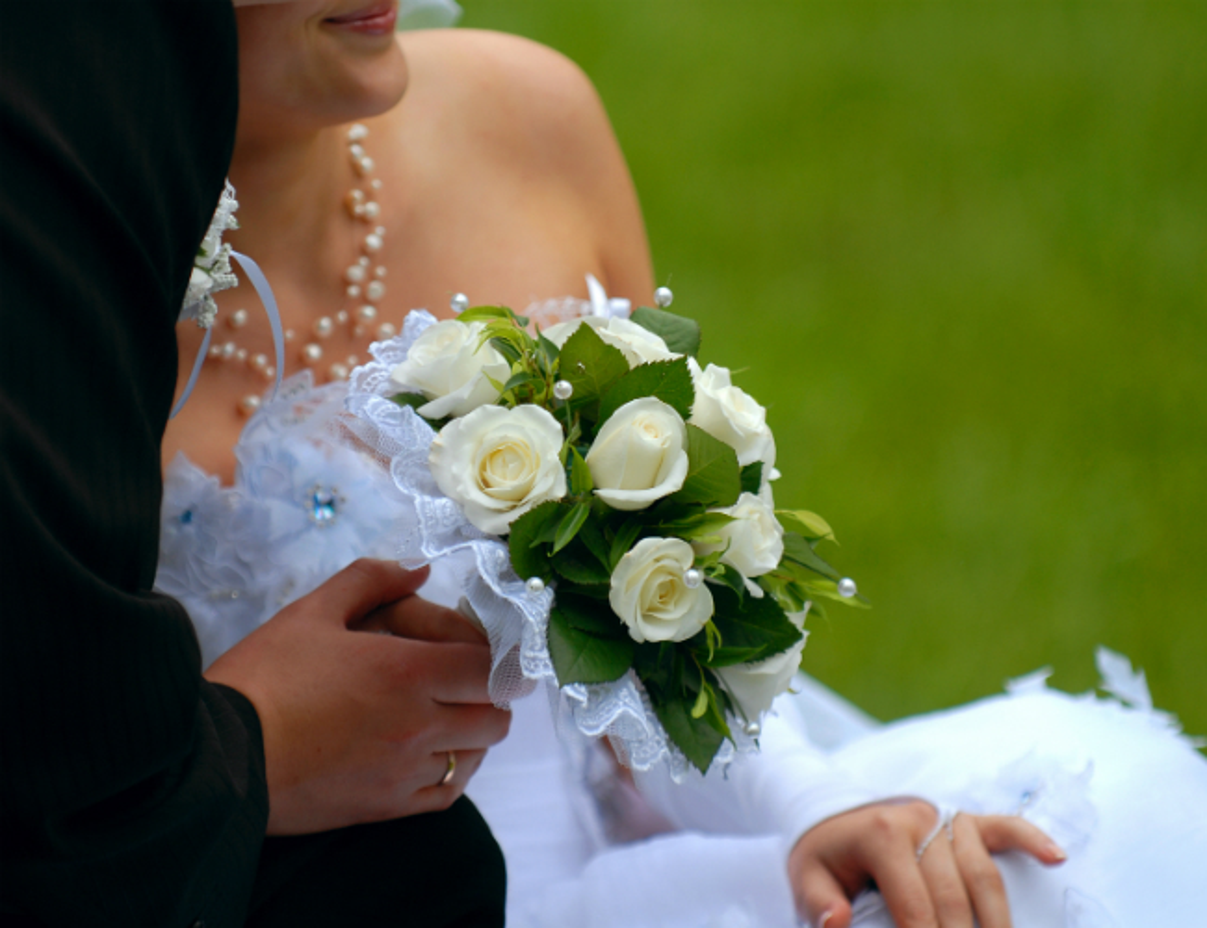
Query: For this image, determine the depth of the pearl necklace.
[A] 19 inches [B] 57 inches [C] 33 inches
Result: [C]
